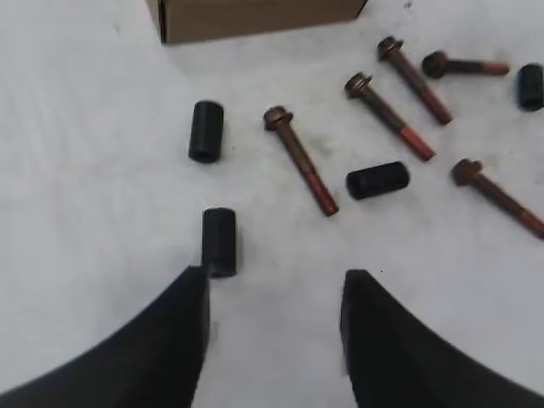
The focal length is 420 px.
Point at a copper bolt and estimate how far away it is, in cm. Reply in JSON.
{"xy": [358, 88], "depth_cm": 27.6}
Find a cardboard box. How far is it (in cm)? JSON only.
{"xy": [182, 20], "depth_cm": 25.7}
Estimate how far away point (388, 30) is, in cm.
32.5
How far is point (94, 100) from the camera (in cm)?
24.5
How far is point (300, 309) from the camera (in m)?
0.220
